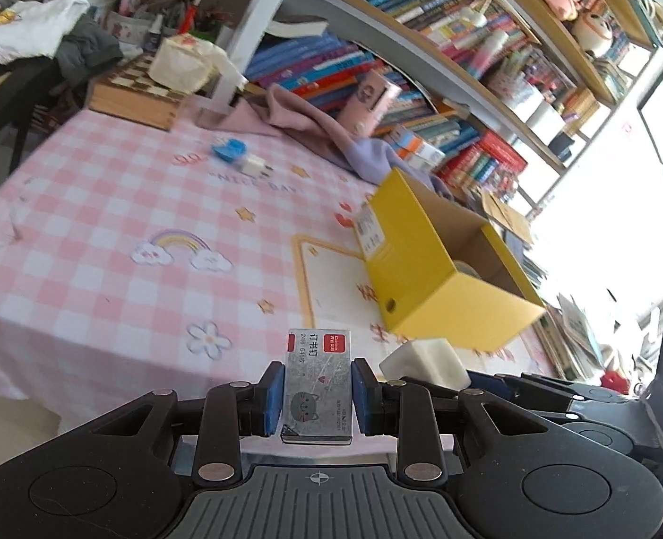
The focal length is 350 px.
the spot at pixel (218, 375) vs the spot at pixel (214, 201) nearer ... the spot at pixel (218, 375)
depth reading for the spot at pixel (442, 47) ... 0.705 m
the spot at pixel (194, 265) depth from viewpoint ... 0.334 m
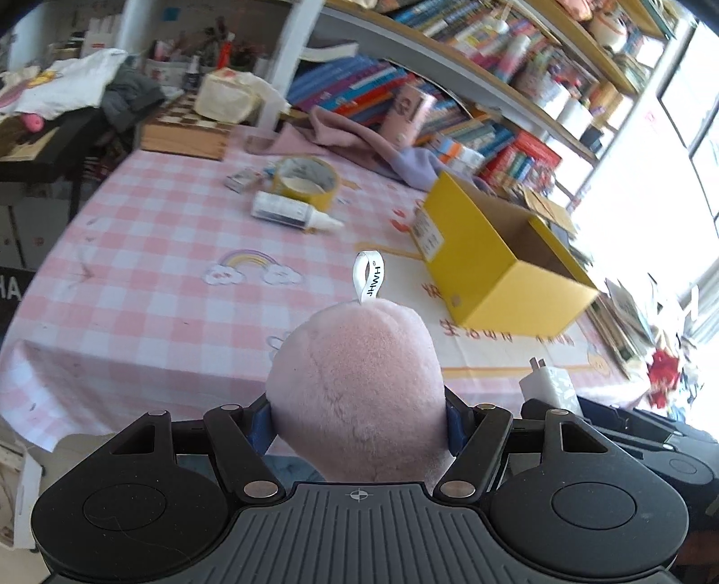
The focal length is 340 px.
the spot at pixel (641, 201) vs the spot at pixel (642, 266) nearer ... the spot at pixel (641, 201)
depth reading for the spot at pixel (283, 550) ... 0.044 m
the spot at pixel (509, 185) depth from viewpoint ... 1.002 m
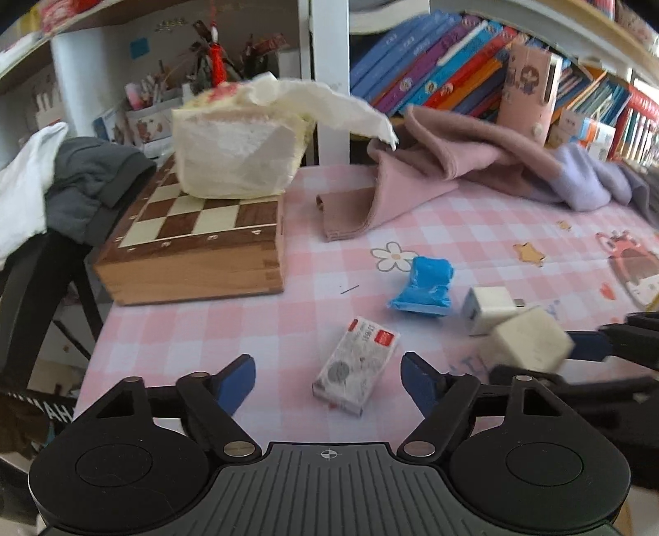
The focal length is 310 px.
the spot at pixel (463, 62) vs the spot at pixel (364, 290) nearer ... the spot at pixel (364, 290)
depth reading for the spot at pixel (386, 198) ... 0.263 m
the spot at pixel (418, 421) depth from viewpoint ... 0.158 m
